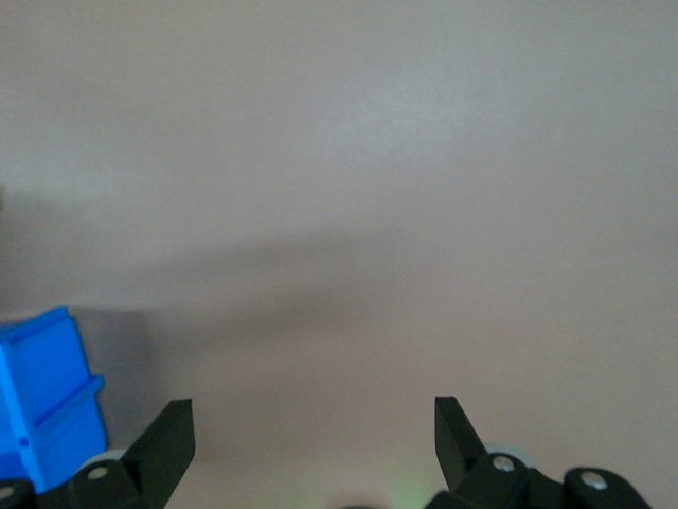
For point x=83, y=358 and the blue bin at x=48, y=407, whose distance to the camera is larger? Point x=83, y=358.
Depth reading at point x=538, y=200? 55.6 cm.
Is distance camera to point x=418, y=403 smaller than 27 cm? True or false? False.
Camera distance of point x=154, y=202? 57.3 cm.
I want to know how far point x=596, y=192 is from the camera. 55.1 cm.
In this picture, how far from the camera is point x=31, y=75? 54.3 cm.
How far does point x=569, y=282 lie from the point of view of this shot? 57.8 cm.
